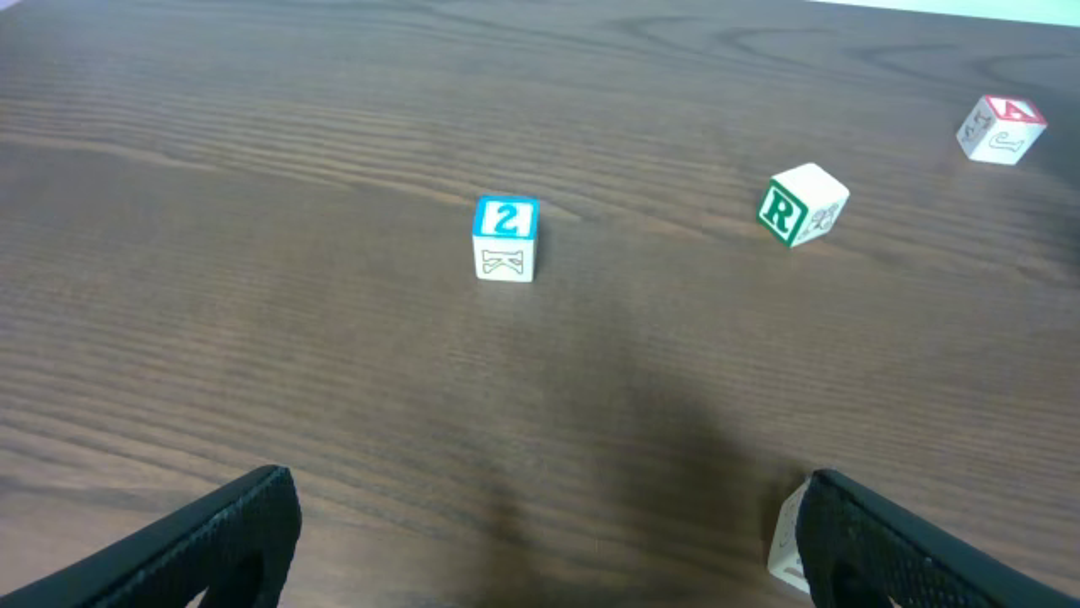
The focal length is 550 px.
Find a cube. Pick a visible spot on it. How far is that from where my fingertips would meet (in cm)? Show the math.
Where the fingertips would meet: pixel (538, 498), depth ≈ 9.5 cm
Cube: pixel (508, 213), depth ≈ 26.5 cm
Forward = object depth - fingertip depth = 26.5 - 9.5 = 17.0 cm
Right of the fingertips ≈ -1.6 cm
Down from the fingertips ≈ -7.7 cm
Total distance = sqrt(forward^2 + right^2 + down^2) = sqrt(17.0^2 + (-1.6)^2 + (-7.7)^2) = 18.7 cm
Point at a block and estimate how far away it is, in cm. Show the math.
Location: (1003, 127)
Opposite edges: (974, 109), (1025, 150)
Span in the image = sqrt((1025 - 974)^2 + (150 - 109)^2) = 65 px
Physical span ≈ 4.0 cm
Depth = focal length * physical span / span in the image = 550 * 4.0 / 65 = 33.8 cm
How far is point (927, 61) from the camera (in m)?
0.441
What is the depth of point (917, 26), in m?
0.481
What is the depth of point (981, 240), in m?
0.311
